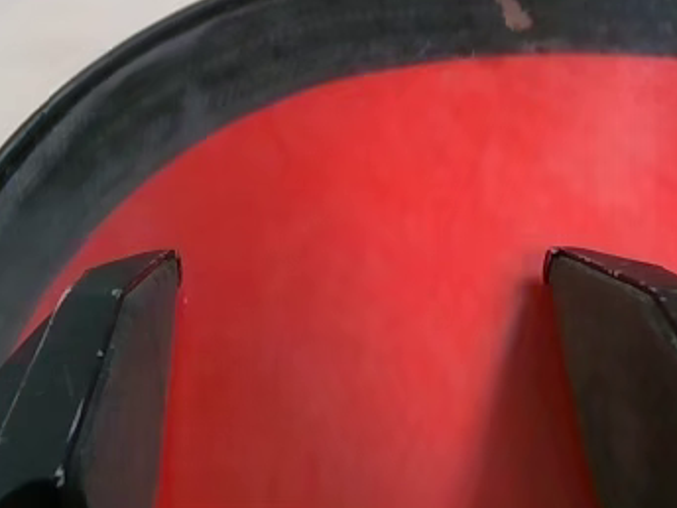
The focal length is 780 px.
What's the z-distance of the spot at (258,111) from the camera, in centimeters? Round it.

13

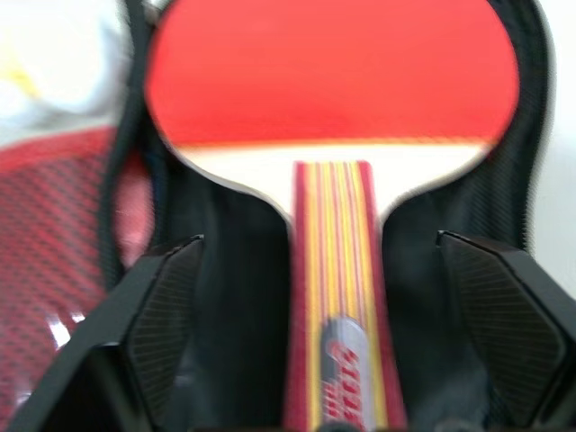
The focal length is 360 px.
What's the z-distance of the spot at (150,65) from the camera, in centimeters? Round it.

16

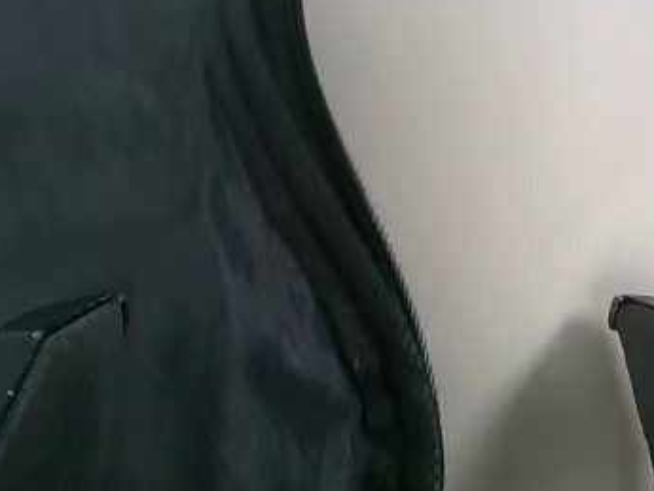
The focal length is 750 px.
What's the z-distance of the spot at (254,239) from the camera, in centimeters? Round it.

12

